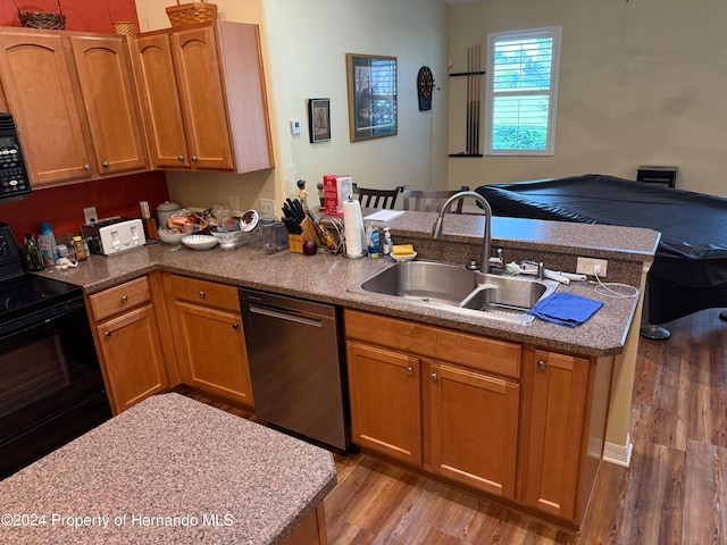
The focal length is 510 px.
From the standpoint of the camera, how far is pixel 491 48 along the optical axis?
20.7 feet

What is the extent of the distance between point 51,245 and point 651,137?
5.97m

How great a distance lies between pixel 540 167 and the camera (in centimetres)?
646

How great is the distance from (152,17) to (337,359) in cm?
244

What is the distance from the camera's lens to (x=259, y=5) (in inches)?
110

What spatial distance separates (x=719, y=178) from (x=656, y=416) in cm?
408

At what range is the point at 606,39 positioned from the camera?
18.8ft

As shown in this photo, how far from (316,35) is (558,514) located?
339cm

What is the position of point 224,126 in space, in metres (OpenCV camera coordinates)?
(-0.76, -0.80, 2.79)

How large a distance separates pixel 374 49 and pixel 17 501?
171 inches

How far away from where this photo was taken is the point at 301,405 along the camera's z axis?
2.53 m

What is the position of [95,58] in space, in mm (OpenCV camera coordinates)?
(-1445, -1157, 2762)

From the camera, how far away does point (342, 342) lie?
2.29m

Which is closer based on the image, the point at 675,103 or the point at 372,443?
the point at 372,443

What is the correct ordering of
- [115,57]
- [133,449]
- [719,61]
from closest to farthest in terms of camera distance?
[133,449]
[115,57]
[719,61]

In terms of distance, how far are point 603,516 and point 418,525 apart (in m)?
0.77

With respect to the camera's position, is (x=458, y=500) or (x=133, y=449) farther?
(x=458, y=500)

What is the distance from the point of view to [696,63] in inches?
212

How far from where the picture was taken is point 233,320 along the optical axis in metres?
2.65

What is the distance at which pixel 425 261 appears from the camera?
257cm

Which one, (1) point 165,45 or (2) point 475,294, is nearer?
(2) point 475,294

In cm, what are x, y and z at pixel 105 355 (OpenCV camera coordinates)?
(-133, 43, 263)

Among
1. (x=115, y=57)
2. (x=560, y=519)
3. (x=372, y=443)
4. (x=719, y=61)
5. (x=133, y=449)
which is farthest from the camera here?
(x=719, y=61)
